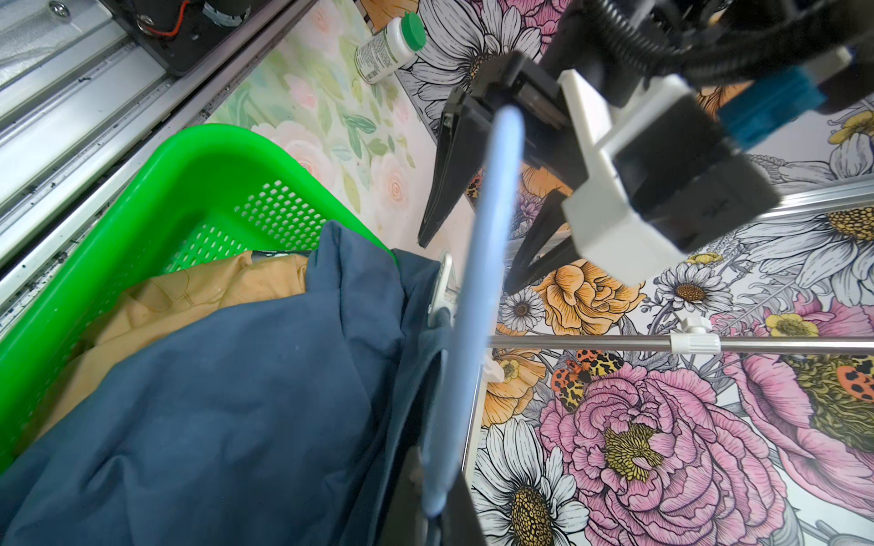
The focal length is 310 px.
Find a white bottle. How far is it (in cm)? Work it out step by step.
Pixel: (383, 53)
Edge pixels: (360, 73), (422, 22)
Span in pixels = √((422 - 360)² + (73 - 22)²) = 80 px
Real span ≈ 11.0 cm
Distance = focal length × real span / span in pixels = 310 × 11.0 / 80 = 42.6 cm
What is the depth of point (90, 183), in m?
0.230
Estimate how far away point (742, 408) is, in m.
0.520
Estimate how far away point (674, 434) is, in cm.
54.7
